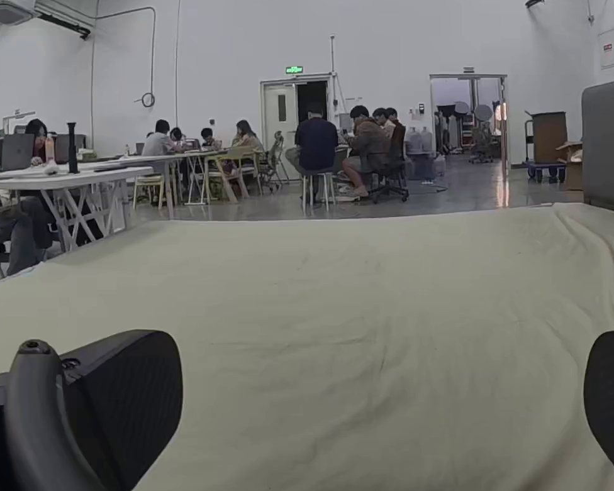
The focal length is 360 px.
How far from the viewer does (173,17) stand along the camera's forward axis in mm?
6591

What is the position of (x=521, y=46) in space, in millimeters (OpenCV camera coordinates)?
(4583, -4163, 5864)

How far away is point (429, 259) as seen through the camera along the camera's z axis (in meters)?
0.906

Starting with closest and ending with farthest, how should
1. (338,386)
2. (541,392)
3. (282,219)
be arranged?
(541,392) → (338,386) → (282,219)

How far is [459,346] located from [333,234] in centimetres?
78.2

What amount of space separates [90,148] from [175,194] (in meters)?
4.419

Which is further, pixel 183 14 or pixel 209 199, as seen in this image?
pixel 183 14

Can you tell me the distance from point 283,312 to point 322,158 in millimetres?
3483

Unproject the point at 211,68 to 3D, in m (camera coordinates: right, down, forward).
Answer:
(-2.177, -3.602, 6.842)

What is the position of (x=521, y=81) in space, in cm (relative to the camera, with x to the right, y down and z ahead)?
(457.4, -339.2, 610.4)

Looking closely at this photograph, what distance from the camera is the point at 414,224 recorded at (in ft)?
4.227

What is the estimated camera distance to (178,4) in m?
6.497

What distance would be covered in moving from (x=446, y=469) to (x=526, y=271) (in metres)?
0.574

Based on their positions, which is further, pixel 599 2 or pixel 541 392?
pixel 599 2

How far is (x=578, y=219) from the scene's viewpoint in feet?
3.343

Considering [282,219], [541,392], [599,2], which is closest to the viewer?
[541,392]

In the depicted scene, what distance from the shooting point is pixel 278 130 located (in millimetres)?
7082

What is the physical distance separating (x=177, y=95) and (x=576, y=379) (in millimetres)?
8162

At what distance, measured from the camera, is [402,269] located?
2.864 feet

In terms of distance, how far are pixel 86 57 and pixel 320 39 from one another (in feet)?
19.385

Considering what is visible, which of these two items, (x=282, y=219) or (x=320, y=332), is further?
(x=282, y=219)

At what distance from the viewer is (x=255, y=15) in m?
6.414

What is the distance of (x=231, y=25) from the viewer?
6.530m
